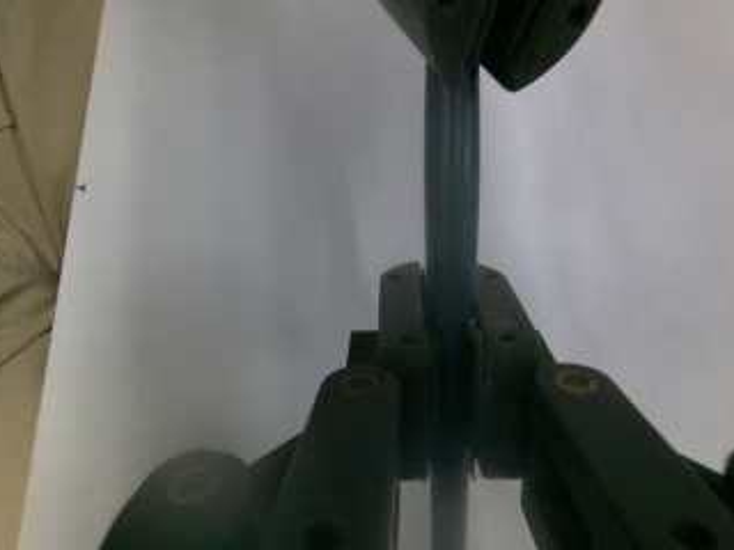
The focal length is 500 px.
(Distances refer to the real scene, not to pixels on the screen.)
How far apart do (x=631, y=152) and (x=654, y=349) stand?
6.2cm

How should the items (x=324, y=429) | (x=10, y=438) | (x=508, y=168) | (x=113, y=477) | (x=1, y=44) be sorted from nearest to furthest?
(x=324, y=429), (x=113, y=477), (x=508, y=168), (x=10, y=438), (x=1, y=44)

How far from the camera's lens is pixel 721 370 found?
13.2 centimetres

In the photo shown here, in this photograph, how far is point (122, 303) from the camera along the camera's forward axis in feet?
0.462

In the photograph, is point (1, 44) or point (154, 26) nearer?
point (154, 26)

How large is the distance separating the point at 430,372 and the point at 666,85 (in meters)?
0.143

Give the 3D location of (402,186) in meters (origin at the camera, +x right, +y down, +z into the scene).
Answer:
(0.011, -0.026, 0.148)

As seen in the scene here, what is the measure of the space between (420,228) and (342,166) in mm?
30

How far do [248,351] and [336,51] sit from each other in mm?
99

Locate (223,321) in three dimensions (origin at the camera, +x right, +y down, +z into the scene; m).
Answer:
(-0.039, 0.013, 0.139)

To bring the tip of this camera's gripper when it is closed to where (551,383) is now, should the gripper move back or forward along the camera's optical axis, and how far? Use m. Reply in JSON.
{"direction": "back", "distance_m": 0.045}

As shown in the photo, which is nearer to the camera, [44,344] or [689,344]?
[689,344]

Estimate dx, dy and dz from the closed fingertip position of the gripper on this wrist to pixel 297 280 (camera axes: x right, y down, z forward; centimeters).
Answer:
(-3.5, -0.5, 3.0)

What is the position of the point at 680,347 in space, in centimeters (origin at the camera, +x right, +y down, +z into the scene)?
(8.8, 2.0, 13.4)

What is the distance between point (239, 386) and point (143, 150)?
77 mm

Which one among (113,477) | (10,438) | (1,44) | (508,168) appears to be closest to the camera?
(113,477)

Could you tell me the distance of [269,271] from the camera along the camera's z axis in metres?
0.142

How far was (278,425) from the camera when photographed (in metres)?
0.131

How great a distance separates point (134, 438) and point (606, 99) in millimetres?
171

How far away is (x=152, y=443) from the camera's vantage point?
0.131 m

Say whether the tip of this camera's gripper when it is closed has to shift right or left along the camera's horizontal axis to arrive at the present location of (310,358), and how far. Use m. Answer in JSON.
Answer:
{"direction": "left", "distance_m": 0.030}

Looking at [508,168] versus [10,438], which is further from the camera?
[10,438]

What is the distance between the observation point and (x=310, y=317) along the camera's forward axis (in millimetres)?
139

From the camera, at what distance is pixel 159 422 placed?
0.132 metres

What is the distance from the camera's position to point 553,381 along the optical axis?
0.067 m

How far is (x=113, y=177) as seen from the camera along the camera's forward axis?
151 mm

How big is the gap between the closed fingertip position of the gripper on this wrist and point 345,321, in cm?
3.5
